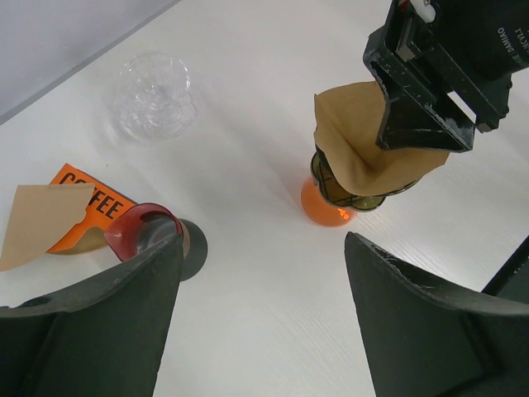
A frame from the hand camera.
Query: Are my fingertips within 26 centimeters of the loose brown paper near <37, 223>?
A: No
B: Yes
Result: A
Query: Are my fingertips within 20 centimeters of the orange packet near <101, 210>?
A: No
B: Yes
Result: A
